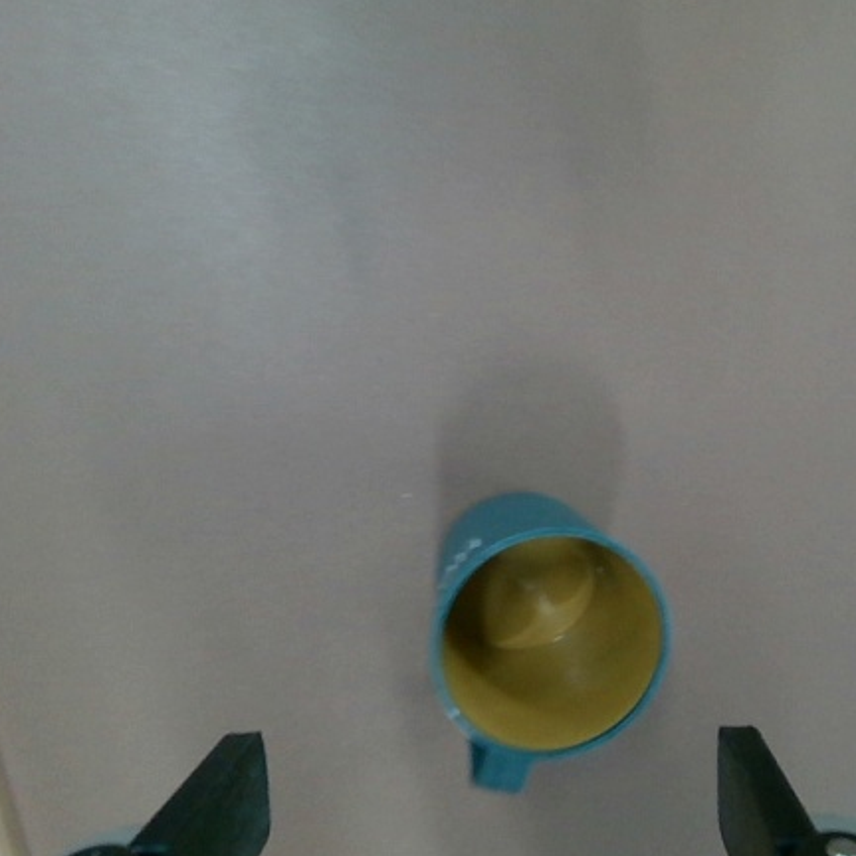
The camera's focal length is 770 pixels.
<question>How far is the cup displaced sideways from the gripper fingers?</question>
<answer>right 1.5 centimetres</answer>
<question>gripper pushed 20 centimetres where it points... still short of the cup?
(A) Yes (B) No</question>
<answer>B</answer>
